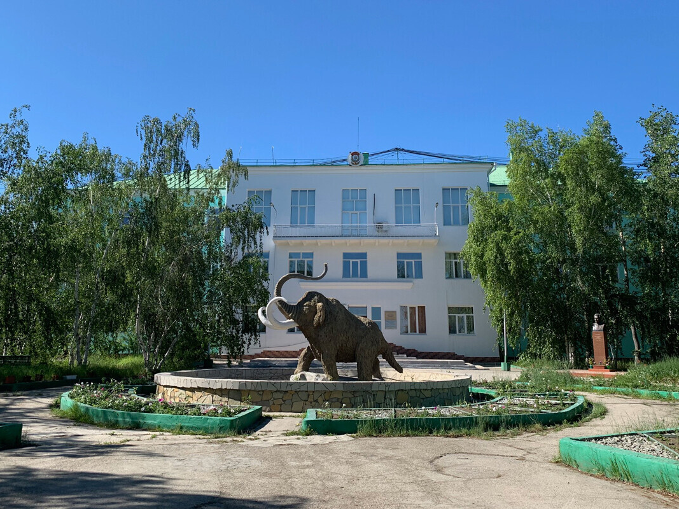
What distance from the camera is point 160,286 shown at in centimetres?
1928

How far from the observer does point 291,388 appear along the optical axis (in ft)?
32.7

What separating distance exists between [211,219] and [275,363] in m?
9.17

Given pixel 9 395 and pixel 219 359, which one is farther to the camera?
pixel 219 359

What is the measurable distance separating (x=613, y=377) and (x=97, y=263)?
62.6ft

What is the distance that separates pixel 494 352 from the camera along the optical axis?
3022 cm

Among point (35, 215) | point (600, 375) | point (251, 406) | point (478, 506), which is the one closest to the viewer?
point (478, 506)

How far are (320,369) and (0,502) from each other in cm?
1121

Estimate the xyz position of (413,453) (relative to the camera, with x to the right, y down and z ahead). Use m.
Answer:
(0.96, 2.56, 6.55)

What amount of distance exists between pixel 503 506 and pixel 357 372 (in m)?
7.61

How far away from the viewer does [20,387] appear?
14596 millimetres

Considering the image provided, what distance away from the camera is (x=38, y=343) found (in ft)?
54.8

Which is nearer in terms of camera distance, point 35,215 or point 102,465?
point 102,465

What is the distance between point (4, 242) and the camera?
14665 millimetres

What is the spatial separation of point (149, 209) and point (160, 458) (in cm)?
1435

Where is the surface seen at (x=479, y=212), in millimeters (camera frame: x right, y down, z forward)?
(7244, -2191, 26389)

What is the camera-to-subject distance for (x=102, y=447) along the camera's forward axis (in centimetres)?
666

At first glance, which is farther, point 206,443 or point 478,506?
point 206,443

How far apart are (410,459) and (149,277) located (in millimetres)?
14784

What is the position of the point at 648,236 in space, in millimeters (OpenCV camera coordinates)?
(14229, -834, 23595)

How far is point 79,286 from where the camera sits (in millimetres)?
20510

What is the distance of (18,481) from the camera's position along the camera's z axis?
4.88 m

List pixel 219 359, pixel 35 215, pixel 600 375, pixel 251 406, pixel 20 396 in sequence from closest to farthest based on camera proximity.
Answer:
pixel 251 406 < pixel 20 396 < pixel 35 215 < pixel 600 375 < pixel 219 359
